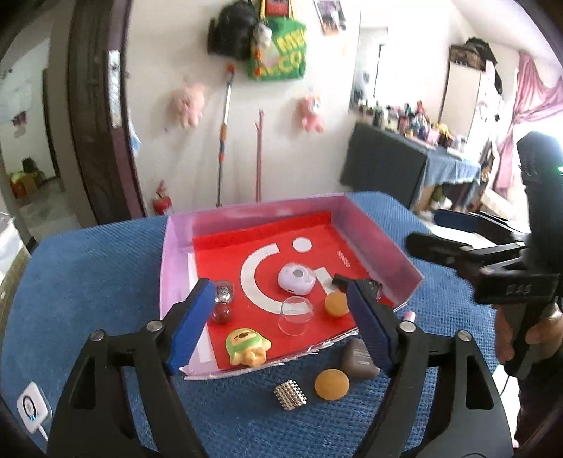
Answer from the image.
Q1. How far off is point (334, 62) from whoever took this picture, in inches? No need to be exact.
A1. 43

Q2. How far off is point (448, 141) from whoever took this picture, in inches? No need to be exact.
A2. 54

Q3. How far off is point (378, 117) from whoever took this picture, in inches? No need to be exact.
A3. 52

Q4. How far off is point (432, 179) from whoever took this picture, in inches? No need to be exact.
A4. 43

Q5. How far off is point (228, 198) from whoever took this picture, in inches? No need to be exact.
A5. 58

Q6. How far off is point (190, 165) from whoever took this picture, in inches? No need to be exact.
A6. 48

